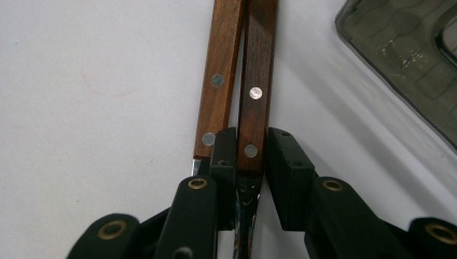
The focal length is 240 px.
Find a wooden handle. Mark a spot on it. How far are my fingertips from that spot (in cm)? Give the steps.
Where the fingertips would meet: at (246, 143), depth: about 11.2 cm
Wooden handle: at (227, 13), depth: about 11.2 cm
Forward = object depth - fingertip depth = 11.2 - 11.2 = 0.0 cm
Right of the fingertips: about -0.9 cm
Down from the fingertips: about -6.2 cm
Straight-line distance = sqrt(forward^2 + right^2 + down^2) = sqrt(0.0^2 + (-0.9)^2 + (-6.2)^2) = 6.3 cm
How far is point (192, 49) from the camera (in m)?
0.121
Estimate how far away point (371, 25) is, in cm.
10.1
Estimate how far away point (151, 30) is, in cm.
12.4
